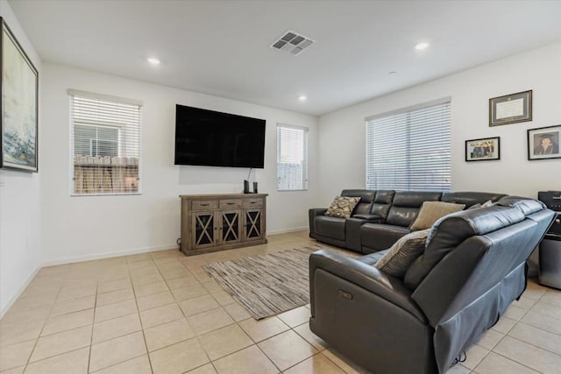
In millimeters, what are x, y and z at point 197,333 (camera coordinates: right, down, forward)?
(-630, 1113, 1905)

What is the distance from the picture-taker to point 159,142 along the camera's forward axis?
4113 mm

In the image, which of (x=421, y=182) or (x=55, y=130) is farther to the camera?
(x=421, y=182)

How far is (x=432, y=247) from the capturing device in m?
1.19

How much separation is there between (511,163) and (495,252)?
2.95 m

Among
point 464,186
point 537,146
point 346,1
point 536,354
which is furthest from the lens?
point 464,186

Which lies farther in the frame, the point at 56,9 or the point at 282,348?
the point at 56,9

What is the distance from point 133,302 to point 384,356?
2219mm

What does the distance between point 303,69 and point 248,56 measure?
0.82 meters

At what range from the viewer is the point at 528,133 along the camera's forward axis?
3.06 m

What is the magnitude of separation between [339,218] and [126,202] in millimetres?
3452

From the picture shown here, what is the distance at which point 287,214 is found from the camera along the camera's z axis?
563cm

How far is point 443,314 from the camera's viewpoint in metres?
1.16

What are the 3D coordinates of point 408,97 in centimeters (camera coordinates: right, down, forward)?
(218, -153, 427)

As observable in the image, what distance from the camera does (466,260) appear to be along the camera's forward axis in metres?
1.04

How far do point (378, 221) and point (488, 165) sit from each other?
64.4 inches

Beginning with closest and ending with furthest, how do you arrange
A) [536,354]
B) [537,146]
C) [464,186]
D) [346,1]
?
1. [536,354]
2. [346,1]
3. [537,146]
4. [464,186]

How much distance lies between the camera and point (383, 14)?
2377 mm

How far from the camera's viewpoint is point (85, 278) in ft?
9.72

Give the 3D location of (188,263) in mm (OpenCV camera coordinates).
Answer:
(-1285, 1070, 3516)

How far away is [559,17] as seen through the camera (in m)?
2.41

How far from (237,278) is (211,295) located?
48 centimetres

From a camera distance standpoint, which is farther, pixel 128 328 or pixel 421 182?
pixel 421 182
